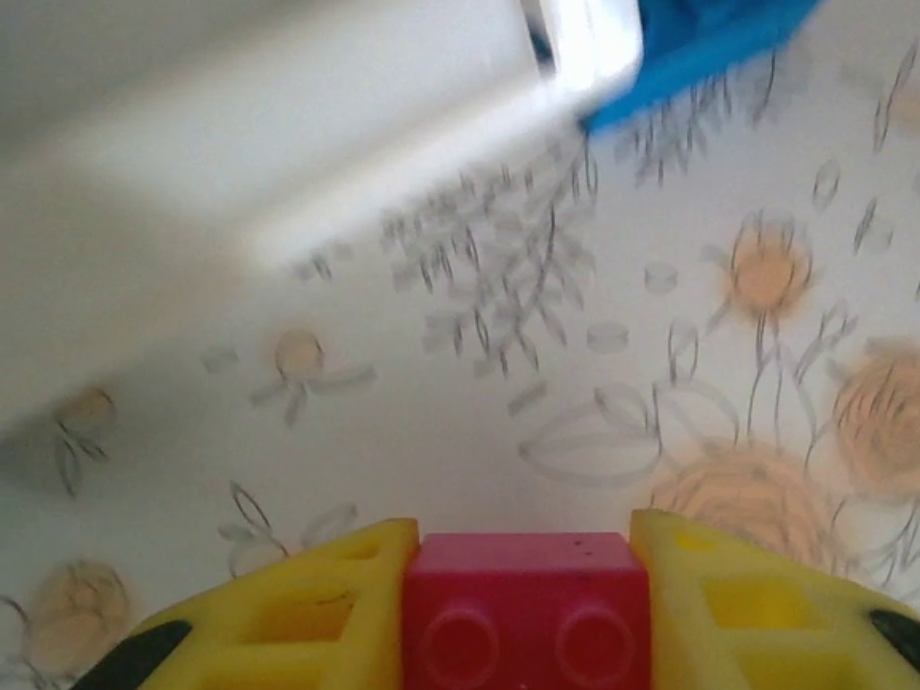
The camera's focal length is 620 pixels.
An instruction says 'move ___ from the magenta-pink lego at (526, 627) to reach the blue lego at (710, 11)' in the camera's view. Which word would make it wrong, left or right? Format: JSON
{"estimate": "left"}
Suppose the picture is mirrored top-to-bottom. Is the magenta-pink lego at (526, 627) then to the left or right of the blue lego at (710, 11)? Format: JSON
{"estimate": "left"}
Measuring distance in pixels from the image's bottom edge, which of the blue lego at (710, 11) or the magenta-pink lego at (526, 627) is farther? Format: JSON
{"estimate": "the blue lego"}
